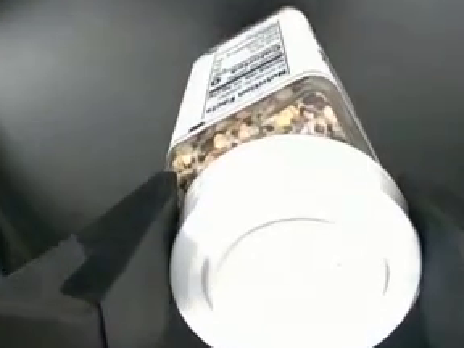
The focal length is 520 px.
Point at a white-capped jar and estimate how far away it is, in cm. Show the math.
Pixel: (297, 253)
Endpoints: (172, 263), (373, 154)
Size in the image = √((373 − 172)² + (263 − 154)²) = 229 px
Real size ≈ 3.9 cm
Distance = focal length × real size / size in the image = 520 × 3.9 / 229 = 8.9 cm
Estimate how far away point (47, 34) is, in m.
0.227
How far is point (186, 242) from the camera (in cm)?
8.7
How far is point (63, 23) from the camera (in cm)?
22.5
